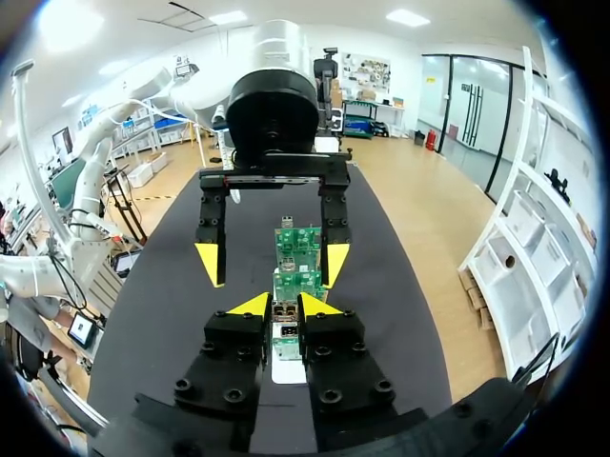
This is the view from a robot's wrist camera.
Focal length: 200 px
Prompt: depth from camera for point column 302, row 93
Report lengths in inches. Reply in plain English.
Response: Point column 302, row 93 appears at a camera distance of 4.4 in.

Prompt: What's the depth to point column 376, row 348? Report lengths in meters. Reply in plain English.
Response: Point column 376, row 348 sits 0.261 m from the camera.

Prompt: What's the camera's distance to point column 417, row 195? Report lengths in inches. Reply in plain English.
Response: The distance from the camera to point column 417, row 195 is 76.0 in.

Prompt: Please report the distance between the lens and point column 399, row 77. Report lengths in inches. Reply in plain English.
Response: The depth of point column 399, row 77 is 121.4 in.

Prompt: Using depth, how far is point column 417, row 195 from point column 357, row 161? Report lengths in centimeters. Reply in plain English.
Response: A straight line from point column 417, row 195 to point column 357, row 161 would be 99.1 cm long.

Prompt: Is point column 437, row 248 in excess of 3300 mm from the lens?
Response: No

